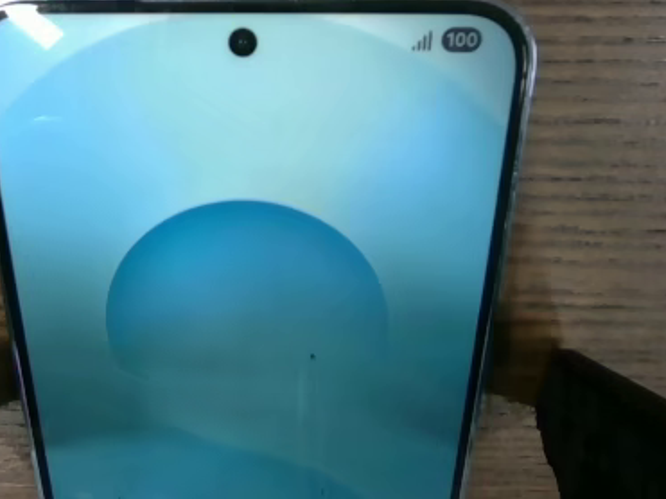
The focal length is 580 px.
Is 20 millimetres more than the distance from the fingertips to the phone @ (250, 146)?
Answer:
Nope
